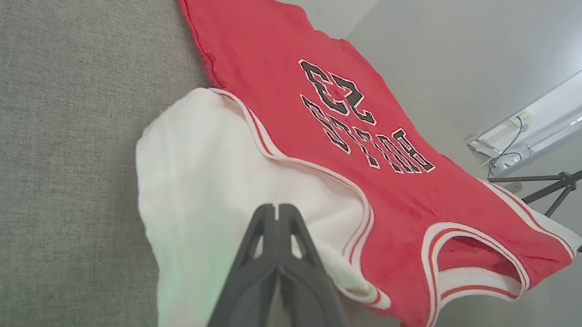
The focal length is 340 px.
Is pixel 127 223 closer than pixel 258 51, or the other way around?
pixel 127 223

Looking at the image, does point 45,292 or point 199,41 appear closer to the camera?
point 45,292

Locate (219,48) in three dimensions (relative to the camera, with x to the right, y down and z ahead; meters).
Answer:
(-0.057, -0.090, 0.265)

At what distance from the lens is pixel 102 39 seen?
0.21m

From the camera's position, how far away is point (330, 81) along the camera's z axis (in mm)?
372

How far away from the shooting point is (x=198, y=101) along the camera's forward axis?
0.18m

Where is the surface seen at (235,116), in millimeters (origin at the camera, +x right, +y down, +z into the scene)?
(-30, -25, 183)

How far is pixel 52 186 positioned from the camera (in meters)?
0.15

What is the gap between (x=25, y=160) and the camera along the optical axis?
0.15m

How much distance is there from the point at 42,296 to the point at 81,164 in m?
0.06

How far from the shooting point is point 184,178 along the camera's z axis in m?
0.15

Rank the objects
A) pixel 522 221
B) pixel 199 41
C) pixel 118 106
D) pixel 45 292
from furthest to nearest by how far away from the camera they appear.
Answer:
pixel 522 221 → pixel 199 41 → pixel 118 106 → pixel 45 292

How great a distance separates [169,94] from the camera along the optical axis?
21.9 cm

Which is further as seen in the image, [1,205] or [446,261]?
[446,261]

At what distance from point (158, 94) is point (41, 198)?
9.3 centimetres

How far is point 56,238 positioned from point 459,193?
0.33 metres

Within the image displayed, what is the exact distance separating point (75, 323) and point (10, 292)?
0.03 meters

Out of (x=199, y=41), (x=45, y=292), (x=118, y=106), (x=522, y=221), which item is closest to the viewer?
(x=45, y=292)

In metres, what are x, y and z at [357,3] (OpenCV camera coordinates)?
(0.142, -0.346, 0.733)

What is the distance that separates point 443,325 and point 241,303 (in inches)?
11.51

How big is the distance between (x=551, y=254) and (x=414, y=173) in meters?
0.14

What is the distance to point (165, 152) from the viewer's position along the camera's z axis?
16.1 cm

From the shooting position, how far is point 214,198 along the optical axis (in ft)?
0.48
